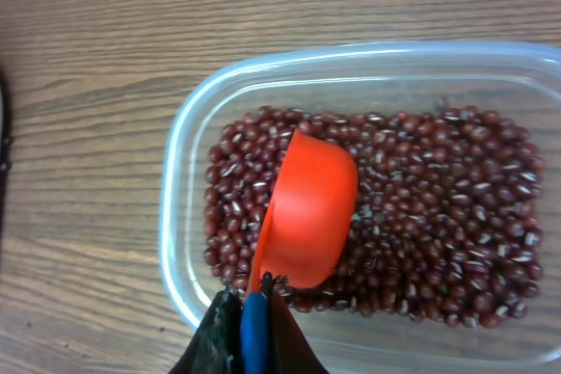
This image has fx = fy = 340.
(1) left or right of the jaws: the bowl at (528, 81)
Solution: right
(2) how much do i slide the jaws over and up or down so they're lined up on the orange scoop
Measure in meters.
Solution: 0.019 right and 0.013 up
(3) How much farther forward along the gripper's pointing direction is the bowl at (528, 81) than the fingertips? Measure in meters. Digits only.
Solution: 0.102
(4) Project the fingertip-to-orange scoop vector onto the approach axis: how long is it? Measure in meters. Digits only.
Solution: 0.037
